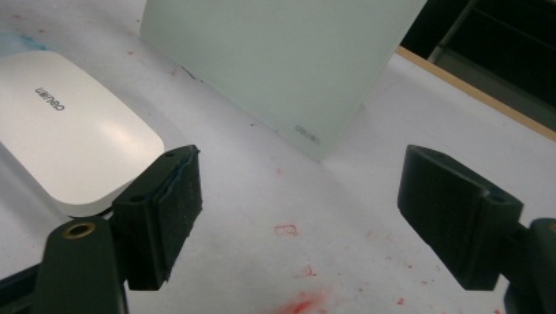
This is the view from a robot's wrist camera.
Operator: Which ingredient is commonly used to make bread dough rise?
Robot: Yeast
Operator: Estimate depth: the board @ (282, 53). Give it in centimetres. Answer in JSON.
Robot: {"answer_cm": 21.2}
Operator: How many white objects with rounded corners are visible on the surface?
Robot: One
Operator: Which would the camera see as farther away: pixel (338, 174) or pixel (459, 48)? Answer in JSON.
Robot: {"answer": "pixel (459, 48)"}
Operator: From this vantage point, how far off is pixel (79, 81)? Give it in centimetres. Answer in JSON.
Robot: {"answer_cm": 17.9}
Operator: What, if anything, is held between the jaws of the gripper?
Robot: The gripper is not holding anything between its jaws.
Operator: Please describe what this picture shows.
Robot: Two black gripper jaws are open above a pale surface with red marks, with a white rounded object on the left and a pale grey-green flat-sided item at the top.
